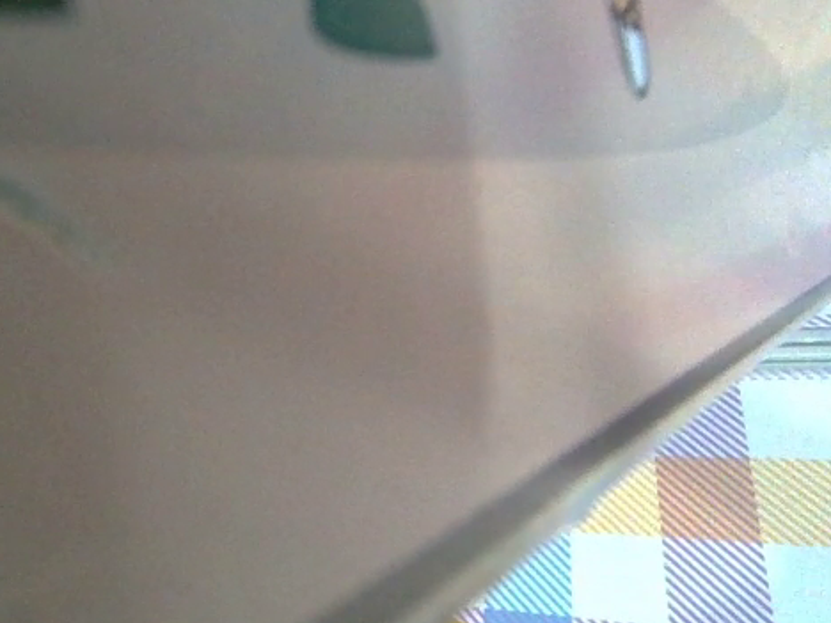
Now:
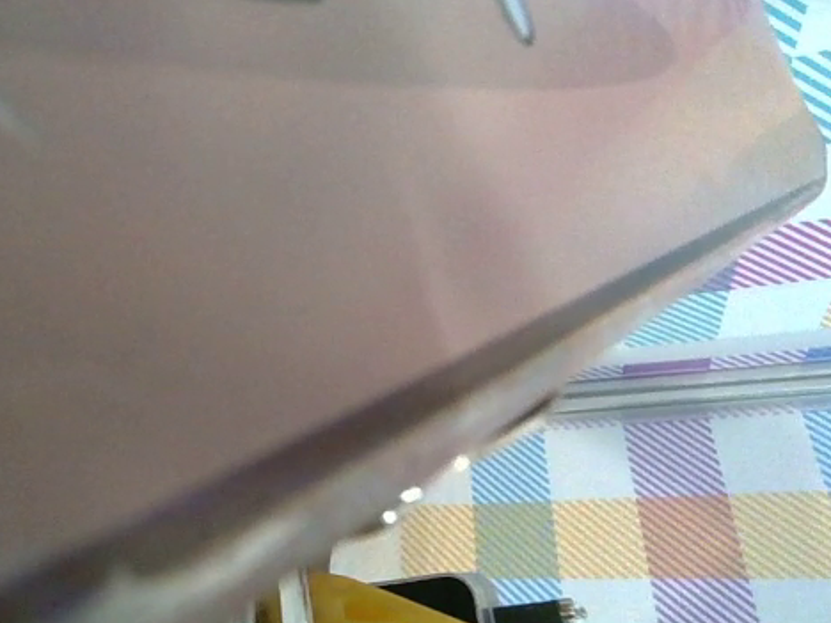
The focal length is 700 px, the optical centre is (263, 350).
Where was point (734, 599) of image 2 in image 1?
[745, 562]
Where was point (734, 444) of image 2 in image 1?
[762, 407]
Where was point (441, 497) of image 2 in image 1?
hidden
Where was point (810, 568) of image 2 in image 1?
[828, 537]
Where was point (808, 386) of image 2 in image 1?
out of view
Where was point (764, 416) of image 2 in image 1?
[797, 380]
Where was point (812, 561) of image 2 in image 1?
[830, 530]
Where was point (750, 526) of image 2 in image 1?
[770, 491]
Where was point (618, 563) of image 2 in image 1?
[630, 520]
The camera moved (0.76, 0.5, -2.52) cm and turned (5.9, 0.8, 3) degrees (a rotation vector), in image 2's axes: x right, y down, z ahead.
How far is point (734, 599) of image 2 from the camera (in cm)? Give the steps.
In image 1: (745, 562)
Lens distortion: small
Corrected for the turn = (745, 562) rotated by (-5.9, -0.8, -3) degrees = (760, 615)
Shift in x = 760 - 734 = 26 px
Pixels from centre = 760 - 263 = 497 px
Depth = (focal length * move right - pixels from centre * move ahead) / shift = (700 * 0.76 - 497 * (-2.52)) / 26 = (532 - (-1252.44)) / 26 = 1784.44 / 26 = 68.6 cm
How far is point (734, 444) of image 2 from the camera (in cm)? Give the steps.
In image 1: (762, 407)
Lens distortion: small
Corrected for the turn = (762, 407) rotated by (-5.9, -0.8, -3) degrees = (757, 453)
Shift in x = 757 - 734 = 23 px
Pixels from centre = 757 - 263 = 494 px
Depth = (focal length * move right - pixels from centre * move ahead) / shift = (700 * 0.76 - 494 * (-2.52)) / 23 = (532 - (-1244.88)) / 23 = 1776.88 / 23 = 77.3 cm
